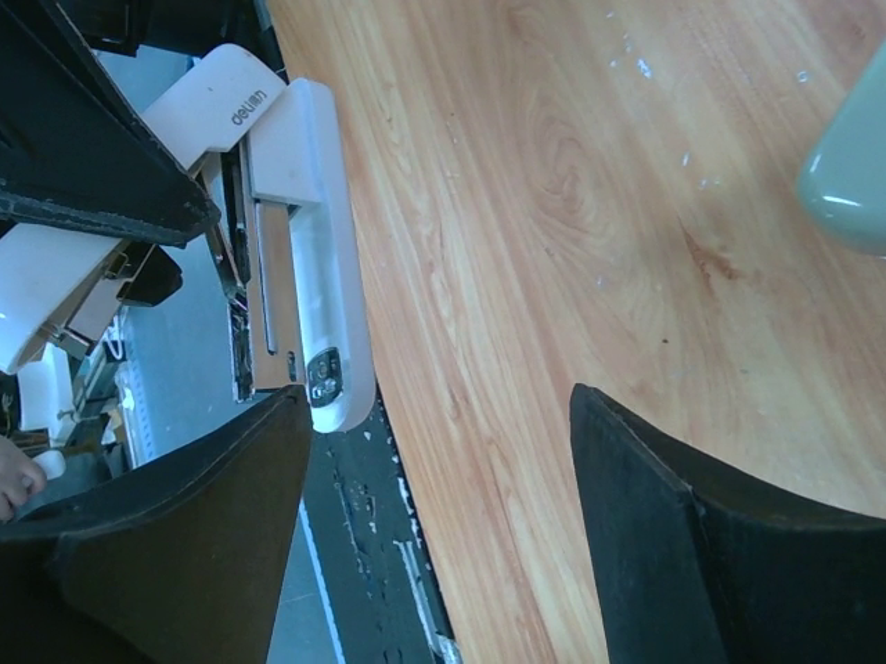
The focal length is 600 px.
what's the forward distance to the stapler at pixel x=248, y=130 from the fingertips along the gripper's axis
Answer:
about 59 mm
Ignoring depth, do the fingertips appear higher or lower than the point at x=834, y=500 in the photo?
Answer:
higher
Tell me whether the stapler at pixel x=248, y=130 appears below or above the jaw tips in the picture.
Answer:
above
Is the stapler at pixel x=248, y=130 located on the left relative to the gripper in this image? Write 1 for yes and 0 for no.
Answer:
1
